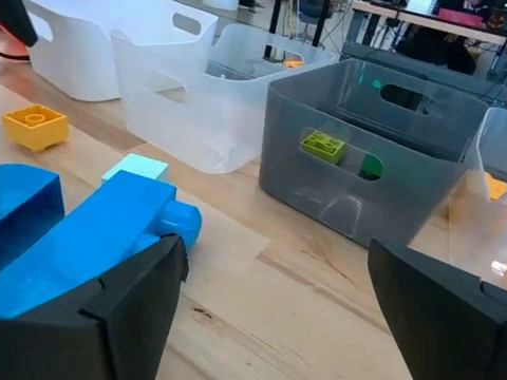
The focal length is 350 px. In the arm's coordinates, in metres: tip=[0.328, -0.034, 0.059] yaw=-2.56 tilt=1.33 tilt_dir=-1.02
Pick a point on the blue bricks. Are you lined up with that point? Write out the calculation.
Blue bricks: at (66, 248)
Going straight down, the gripper lands at: (242, 379)
Gap right in the picture ≈ -0.086 m
Gap up in the picture ≈ 0.034 m
Picture right, in the arm's axes = (cos(yaw), sin(yaw)) = (cos(-2.56), sin(-2.56)) = (-0.836, -0.549)
Picture up, in the arm's axes = (-sin(yaw), cos(yaw)) = (0.549, -0.836)
Move = gap right × picture right + gap up × picture up = -0.086 × (-0.836, -0.549) + 0.034 × (0.549, -0.836) = (0.091, 0.019) m
Goal = tip + move = (0.328, -0.034) + (0.091, 0.019) = (0.419, -0.015) m
Length of the move = √(0.091² + 0.019²) = 0.093 m
Lined up (within 0.02 m)? 0.093 ≥ 0.02, so no
